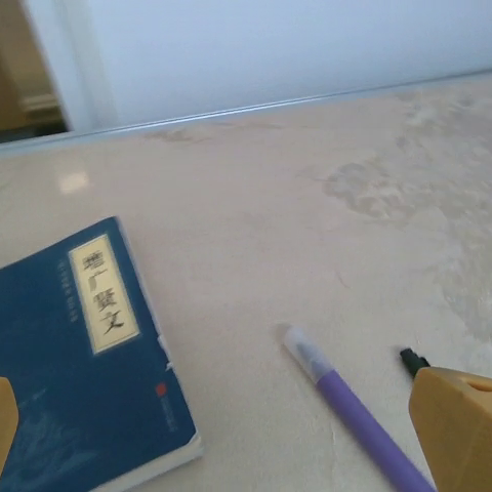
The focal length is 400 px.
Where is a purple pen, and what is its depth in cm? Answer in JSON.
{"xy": [399, 470], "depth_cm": 20.2}
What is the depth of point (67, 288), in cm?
29.4
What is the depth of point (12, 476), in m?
0.21
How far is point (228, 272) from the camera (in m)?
0.30
